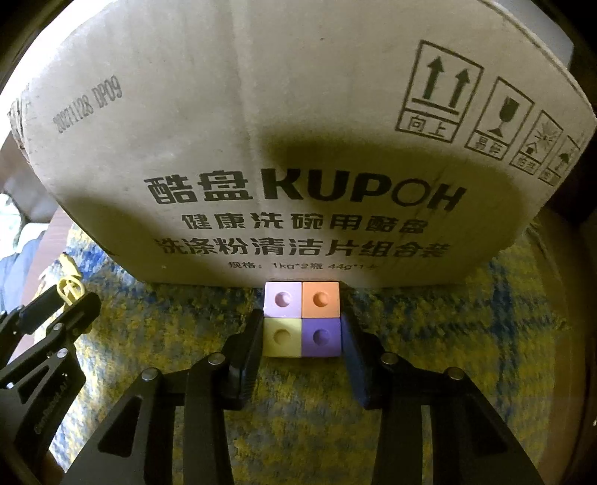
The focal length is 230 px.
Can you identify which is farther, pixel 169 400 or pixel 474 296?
pixel 474 296

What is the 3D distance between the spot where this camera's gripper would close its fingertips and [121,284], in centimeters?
13.1

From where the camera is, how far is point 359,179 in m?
0.060

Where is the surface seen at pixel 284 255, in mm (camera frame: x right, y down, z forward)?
(-5, 1, 98)

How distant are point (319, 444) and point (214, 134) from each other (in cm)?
14.2

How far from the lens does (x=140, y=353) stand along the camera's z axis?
111 millimetres

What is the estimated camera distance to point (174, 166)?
5.5 centimetres

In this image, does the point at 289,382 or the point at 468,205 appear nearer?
the point at 468,205

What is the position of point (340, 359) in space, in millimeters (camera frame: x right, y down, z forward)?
(23, 57, 113)

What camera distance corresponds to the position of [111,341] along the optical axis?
4.45 inches

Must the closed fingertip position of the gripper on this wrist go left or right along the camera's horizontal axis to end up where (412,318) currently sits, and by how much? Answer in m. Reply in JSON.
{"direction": "right", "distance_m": 0.068}

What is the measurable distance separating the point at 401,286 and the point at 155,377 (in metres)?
0.136

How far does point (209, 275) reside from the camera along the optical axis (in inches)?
4.64

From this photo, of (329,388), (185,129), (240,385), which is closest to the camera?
(185,129)

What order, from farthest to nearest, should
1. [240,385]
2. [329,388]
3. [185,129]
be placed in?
[329,388], [240,385], [185,129]

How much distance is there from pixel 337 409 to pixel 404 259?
0.281 ft

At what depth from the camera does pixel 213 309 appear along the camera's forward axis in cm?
12.5

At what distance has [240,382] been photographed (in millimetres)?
70

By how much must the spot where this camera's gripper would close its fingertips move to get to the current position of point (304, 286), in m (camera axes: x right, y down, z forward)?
(0.002, -0.019, -0.010)

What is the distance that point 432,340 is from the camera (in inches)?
4.57

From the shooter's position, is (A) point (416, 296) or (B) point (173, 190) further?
(A) point (416, 296)

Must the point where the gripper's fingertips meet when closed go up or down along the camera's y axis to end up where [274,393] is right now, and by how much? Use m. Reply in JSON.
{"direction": "down", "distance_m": 0.038}

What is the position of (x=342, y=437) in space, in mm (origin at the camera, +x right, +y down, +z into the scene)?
(24, 100, 93)

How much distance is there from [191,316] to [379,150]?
0.416ft

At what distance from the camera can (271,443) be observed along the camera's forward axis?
92 millimetres

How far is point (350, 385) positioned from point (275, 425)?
4.6 centimetres
